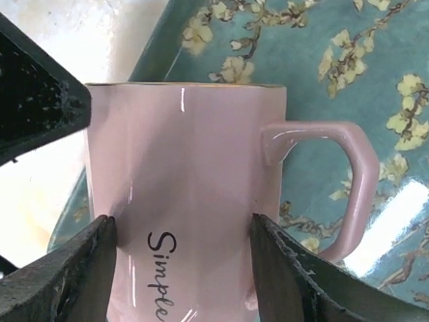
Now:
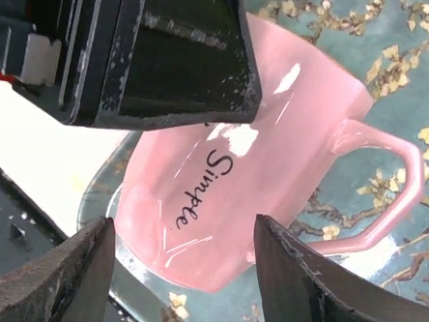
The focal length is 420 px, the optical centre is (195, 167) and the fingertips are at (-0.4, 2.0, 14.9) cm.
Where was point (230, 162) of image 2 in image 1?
[172, 237]
